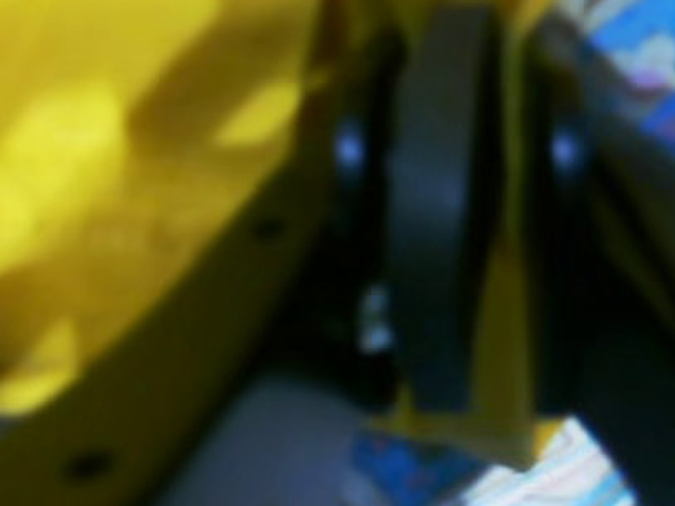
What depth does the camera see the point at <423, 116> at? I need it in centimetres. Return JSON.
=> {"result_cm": 8.6}
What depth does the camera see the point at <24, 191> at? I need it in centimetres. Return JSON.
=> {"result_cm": 11.4}
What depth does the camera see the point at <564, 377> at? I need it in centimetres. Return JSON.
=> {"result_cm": 10.4}
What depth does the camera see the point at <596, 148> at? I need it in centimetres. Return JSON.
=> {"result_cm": 9.2}
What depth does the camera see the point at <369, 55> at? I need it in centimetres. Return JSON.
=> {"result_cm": 10.1}
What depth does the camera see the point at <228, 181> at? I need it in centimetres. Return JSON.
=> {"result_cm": 11.7}
